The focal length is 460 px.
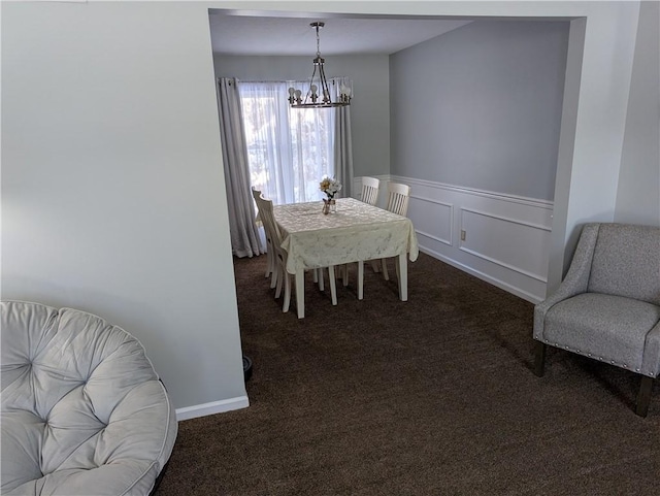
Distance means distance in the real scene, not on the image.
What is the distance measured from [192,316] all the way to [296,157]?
3.58m

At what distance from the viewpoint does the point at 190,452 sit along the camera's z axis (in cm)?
217

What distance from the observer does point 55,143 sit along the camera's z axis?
6.24 feet

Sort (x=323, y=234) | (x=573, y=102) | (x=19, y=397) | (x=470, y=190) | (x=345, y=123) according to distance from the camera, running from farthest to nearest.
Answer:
(x=345, y=123) > (x=470, y=190) > (x=323, y=234) > (x=573, y=102) > (x=19, y=397)

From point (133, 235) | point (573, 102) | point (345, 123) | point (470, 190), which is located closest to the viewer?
point (133, 235)

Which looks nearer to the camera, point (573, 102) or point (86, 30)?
point (86, 30)

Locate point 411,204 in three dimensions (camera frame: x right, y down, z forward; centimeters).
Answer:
(98, -52, 545)

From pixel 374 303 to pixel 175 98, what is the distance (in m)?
2.43

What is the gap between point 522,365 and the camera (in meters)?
2.82

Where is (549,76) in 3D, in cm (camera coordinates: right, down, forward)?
(163, -127, 339)

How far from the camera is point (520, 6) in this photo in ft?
8.08

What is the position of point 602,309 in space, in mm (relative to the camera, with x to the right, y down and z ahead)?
(1475, 335, 2467)

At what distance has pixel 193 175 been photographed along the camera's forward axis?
2109 mm

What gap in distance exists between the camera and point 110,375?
1.65 m

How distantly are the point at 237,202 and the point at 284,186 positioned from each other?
2.02 ft

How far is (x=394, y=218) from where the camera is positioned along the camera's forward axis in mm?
3756

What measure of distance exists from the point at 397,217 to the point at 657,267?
1807 mm

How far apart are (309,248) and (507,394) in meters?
1.68

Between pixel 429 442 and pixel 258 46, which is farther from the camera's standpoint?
pixel 258 46

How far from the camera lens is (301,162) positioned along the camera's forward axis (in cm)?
558

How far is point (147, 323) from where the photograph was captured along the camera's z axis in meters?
2.23

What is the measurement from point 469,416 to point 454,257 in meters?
2.63

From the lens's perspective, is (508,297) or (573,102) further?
(508,297)
